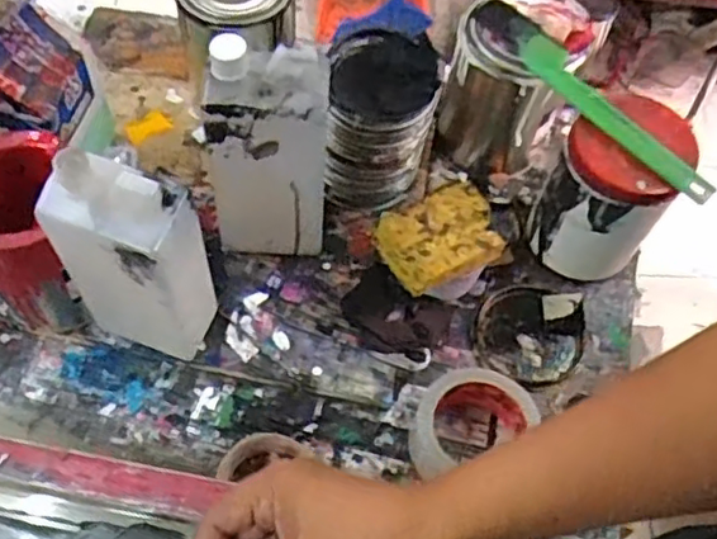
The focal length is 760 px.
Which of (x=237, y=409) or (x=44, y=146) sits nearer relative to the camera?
(x=44, y=146)

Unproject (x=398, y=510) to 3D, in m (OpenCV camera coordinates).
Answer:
(0.021, 0.124, 0.387)

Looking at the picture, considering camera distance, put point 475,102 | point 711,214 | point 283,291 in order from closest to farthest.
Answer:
1. point 283,291
2. point 475,102
3. point 711,214

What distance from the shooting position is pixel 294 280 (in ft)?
2.306

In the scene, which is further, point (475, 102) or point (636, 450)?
point (475, 102)

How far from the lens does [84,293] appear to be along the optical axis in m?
0.607

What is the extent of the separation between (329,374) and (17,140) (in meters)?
0.324

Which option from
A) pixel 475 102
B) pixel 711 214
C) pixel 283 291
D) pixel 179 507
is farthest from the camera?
pixel 711 214

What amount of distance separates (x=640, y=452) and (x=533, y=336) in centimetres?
31.7

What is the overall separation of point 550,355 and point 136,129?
467mm

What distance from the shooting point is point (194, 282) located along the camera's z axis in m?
0.574

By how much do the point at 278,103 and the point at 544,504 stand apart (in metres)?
0.331

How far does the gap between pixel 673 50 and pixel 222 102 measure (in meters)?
1.802

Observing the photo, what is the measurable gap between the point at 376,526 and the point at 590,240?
399 millimetres

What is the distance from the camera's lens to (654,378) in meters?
0.405

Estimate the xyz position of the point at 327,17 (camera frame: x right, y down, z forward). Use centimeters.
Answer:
(-8.7, -67.4, 208.0)

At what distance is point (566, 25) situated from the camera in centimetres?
69.4

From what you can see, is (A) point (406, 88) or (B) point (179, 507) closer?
(B) point (179, 507)

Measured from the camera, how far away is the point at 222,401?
2.152ft

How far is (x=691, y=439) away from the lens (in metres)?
0.389

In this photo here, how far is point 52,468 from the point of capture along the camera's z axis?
0.557 metres

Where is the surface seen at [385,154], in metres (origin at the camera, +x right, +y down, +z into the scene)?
(0.023, -0.100, 0.673)

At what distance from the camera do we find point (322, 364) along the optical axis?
2.182ft
